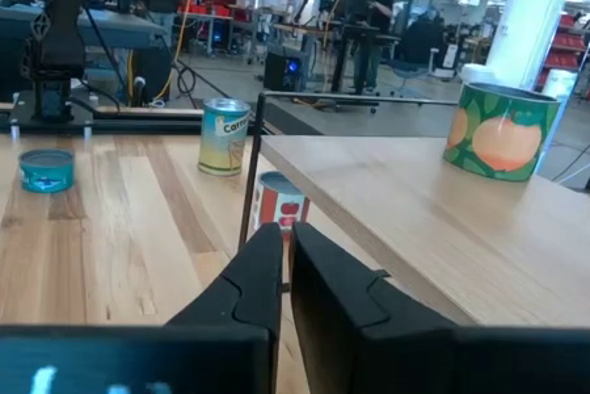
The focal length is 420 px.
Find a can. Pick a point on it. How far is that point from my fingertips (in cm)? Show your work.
Where the fingertips would meet: at (283, 240), depth ≈ 10.9 cm
Can: at (46, 164), depth ≈ 51.5 cm
Forward = object depth − fingertip depth = 51.5 − 10.9 = 40.6 cm
Right of the fingertips ≈ -25.1 cm
Down from the fingertips ≈ -2.3 cm
Straight-line distance = √(forward² + right² + down²) = √(40.6² + (-25.1)² + (-2.3)²) = 47.8 cm
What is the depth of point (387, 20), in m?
4.025
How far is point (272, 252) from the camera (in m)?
0.083
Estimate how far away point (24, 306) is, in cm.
32.3
